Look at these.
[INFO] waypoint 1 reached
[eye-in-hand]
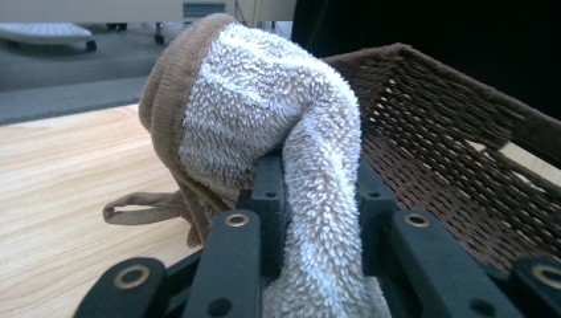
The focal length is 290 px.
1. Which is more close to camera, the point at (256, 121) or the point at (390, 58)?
The point at (256, 121)
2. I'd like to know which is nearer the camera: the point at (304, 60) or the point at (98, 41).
The point at (304, 60)
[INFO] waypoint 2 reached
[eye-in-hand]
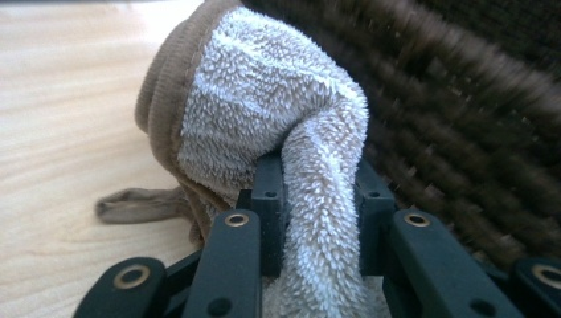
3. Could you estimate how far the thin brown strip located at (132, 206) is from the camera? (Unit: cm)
15.2 centimetres
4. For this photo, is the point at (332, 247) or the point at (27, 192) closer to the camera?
The point at (332, 247)
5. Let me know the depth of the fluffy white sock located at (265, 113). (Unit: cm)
9.0 centimetres
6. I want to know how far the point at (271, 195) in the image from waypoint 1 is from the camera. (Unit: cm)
7.8 centimetres
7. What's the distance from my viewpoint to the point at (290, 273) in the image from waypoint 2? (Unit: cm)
7.3 centimetres
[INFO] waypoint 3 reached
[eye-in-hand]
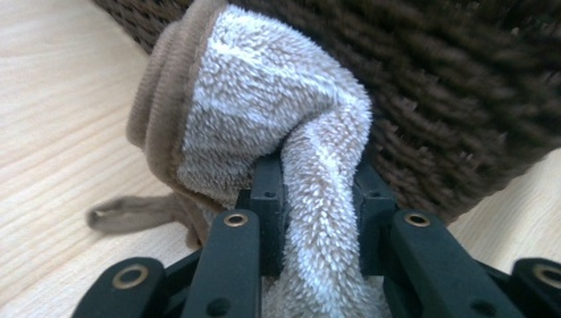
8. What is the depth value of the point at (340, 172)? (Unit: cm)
8.3 centimetres
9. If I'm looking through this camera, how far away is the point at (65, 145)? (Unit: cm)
17.0 centimetres
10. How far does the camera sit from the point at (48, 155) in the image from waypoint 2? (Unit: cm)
16.0 centimetres
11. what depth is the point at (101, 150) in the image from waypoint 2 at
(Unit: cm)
17.0 centimetres
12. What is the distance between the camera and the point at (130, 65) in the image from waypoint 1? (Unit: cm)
151.8 centimetres
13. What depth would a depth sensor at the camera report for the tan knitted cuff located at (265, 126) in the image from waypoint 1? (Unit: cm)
9.2 centimetres
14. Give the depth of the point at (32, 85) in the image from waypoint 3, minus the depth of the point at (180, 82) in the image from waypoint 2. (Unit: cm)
10.6 centimetres
